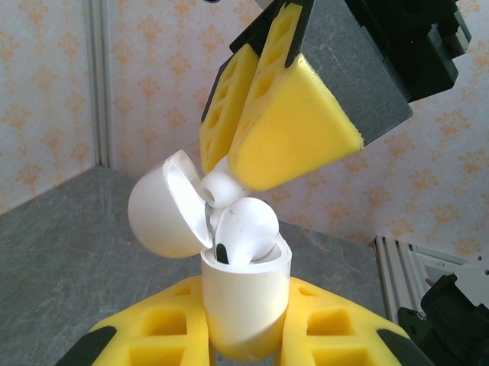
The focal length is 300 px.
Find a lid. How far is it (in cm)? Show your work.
Position in the image: (166, 207)
Opposite edges: (128, 214), (203, 199)
Span in the image = √((203 - 128)² + (214 - 199)²) = 76 px
Actual span ≈ 2.0 cm
Distance from the camera = focal length × actual span / span in the image = 300 × 2.0 / 76 = 7.9 cm
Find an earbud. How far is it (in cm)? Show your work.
Position in the image: (247, 232)
Opposite edges: (216, 231), (278, 231)
Span in the image = 278 - 216 = 62 px
Actual span ≈ 1.6 cm
Distance from the camera = focal length × actual span / span in the image = 300 × 1.6 / 62 = 7.7 cm
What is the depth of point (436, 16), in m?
0.103
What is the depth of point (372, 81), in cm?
9.6
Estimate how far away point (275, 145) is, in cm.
8.9
